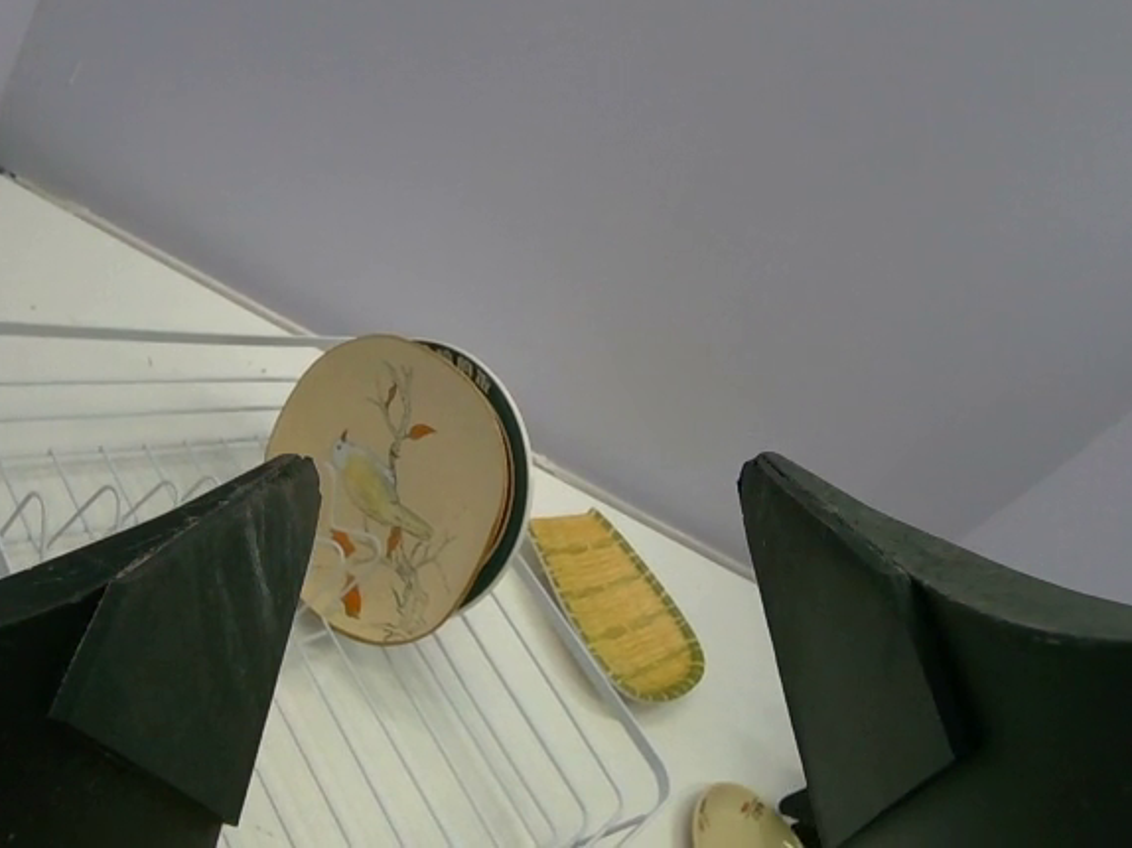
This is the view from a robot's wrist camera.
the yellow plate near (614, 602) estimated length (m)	0.206
